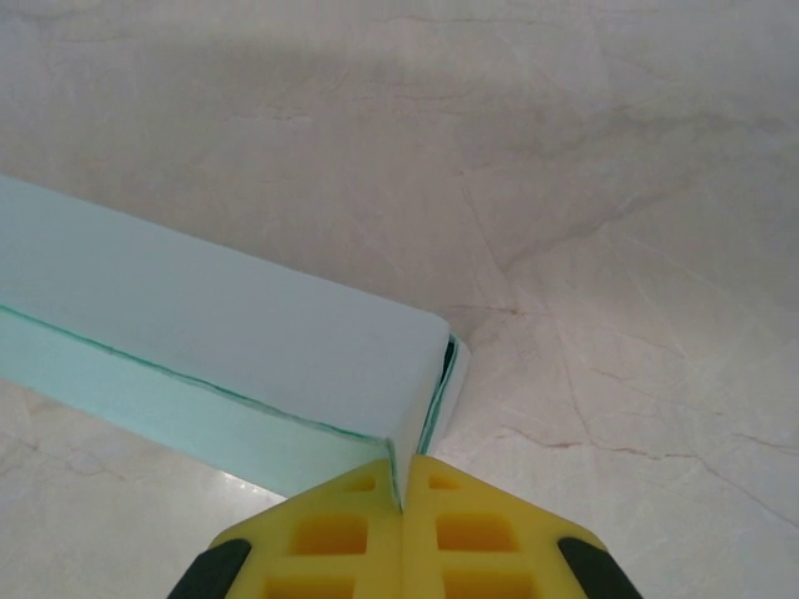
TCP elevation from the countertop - 10 cm.
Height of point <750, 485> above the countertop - 0 cm.
